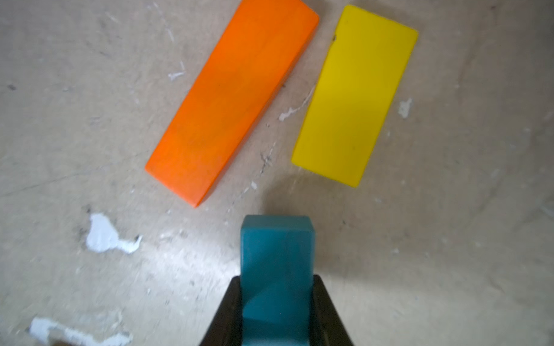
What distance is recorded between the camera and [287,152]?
0.10 m

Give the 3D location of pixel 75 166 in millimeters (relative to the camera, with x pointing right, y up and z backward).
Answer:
(-105, 3, -104)

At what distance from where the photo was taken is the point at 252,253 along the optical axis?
0.08 metres

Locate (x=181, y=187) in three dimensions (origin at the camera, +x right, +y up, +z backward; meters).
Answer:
(-0.042, -0.006, -0.089)

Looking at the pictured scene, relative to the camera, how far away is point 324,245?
0.349 ft

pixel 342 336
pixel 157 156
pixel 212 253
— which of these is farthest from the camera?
pixel 212 253

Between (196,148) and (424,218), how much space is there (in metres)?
0.11

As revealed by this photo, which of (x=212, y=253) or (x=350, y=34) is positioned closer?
(x=350, y=34)

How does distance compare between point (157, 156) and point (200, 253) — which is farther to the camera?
point (200, 253)

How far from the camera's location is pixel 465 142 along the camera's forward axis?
0.320 ft

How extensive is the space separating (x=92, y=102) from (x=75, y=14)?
0.04 metres

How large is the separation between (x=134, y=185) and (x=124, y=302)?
65mm

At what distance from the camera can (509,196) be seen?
101 mm

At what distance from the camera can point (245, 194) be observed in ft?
0.34

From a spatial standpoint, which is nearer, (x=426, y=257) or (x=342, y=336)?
(x=342, y=336)

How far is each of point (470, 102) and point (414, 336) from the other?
0.376 ft

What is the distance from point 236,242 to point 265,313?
35 mm

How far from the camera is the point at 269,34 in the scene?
0.08 meters

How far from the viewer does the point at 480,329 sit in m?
0.11

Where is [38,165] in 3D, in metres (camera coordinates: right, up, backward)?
(-0.125, 0.004, -0.104)

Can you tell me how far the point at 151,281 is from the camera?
0.368 feet

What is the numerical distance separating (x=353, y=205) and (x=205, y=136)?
76 mm

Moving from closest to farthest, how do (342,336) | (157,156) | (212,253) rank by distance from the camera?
(342,336) → (157,156) → (212,253)
